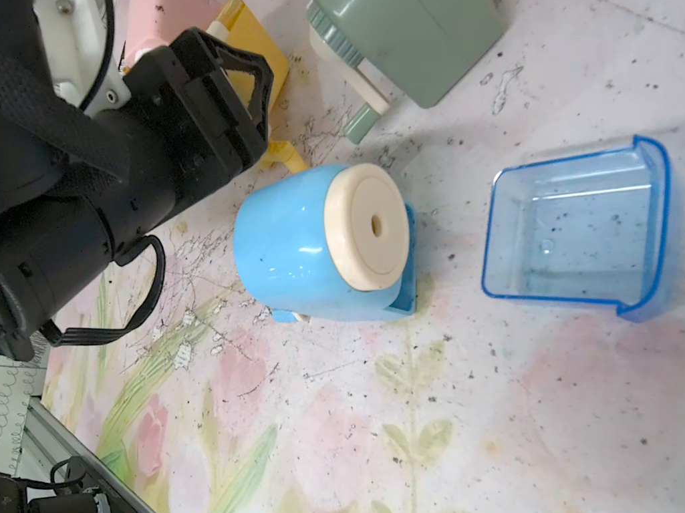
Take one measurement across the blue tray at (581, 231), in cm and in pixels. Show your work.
Actual size ≈ 5.9 cm
Opposite edges: (576, 303), (594, 151)
Size in the image = √((594 - 576)² + (303 - 151)²) = 153 px
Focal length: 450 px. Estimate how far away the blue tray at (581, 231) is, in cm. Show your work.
Distance = focal length · actual size / size in the image = 450 · 5.9 / 153 = 17.4 cm
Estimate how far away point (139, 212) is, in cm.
21.1
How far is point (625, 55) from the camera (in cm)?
18.1
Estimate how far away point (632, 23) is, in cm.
18.1
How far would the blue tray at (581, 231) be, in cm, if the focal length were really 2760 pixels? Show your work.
Distance = focal length · actual size / size in the image = 2760 · 5.9 / 153 = 106.4 cm
